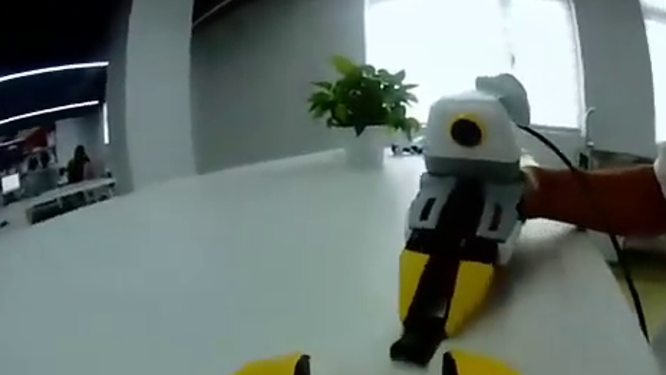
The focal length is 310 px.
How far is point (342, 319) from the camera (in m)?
0.19
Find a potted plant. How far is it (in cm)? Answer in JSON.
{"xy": [363, 104], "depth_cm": 88.4}
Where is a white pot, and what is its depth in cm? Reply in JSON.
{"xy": [363, 148], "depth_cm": 94.2}
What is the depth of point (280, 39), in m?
2.58
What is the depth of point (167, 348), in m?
0.15
